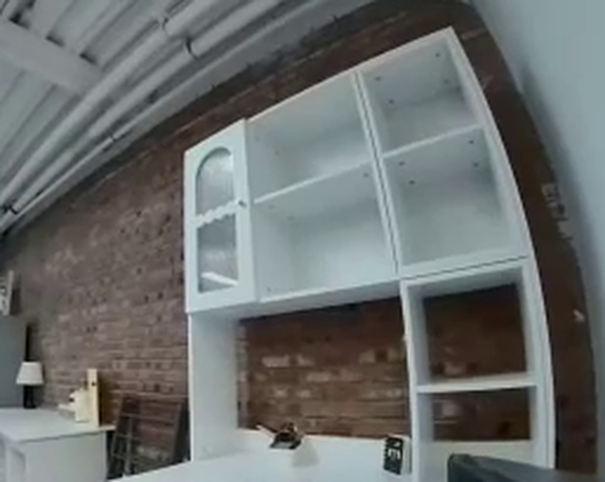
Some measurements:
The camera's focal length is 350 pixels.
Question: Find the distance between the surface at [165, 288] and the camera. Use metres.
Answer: Approximately 1.677 m.

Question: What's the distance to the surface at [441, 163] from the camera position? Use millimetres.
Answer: Close to 1009 mm.

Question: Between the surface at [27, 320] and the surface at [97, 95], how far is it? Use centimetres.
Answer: Roughly 213.9 cm in a straight line.

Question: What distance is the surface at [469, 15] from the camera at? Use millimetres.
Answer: Close to 1296 mm.

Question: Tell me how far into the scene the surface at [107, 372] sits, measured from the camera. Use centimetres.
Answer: It's 173.5 cm away.

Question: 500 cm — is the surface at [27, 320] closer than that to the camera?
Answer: yes

